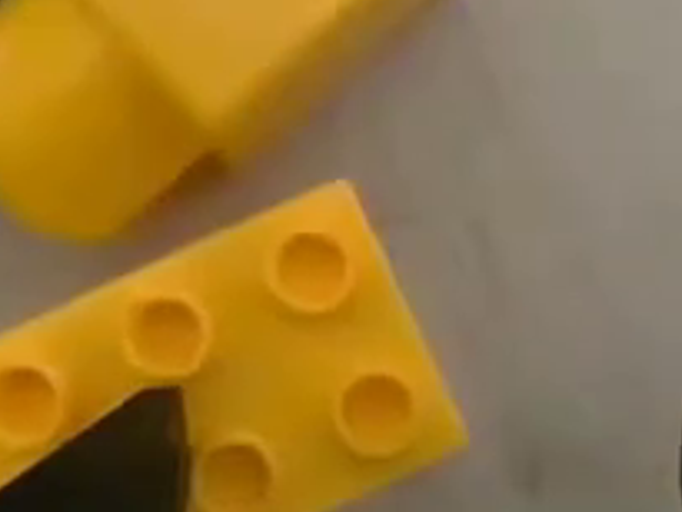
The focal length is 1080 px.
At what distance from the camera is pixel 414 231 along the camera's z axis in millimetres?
131

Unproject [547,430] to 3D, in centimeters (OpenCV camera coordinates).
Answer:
(2.5, 2.1, 12.9)

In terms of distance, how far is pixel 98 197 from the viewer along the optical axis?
110mm

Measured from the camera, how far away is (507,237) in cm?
13.1

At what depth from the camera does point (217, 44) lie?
99 millimetres

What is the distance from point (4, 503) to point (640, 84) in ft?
0.30

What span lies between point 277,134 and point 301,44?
0.03 metres

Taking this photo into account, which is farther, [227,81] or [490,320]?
[490,320]

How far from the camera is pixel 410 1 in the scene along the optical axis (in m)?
0.12

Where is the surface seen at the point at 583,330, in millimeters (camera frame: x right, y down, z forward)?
(29, 9, 130)

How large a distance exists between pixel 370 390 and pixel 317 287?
0.039 ft

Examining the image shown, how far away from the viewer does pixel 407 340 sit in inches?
4.41

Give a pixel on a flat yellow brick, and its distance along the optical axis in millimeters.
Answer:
(237,374), 111 millimeters

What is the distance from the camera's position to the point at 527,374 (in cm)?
13.0

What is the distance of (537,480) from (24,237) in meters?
0.07

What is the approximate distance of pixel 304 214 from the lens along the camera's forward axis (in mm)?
111
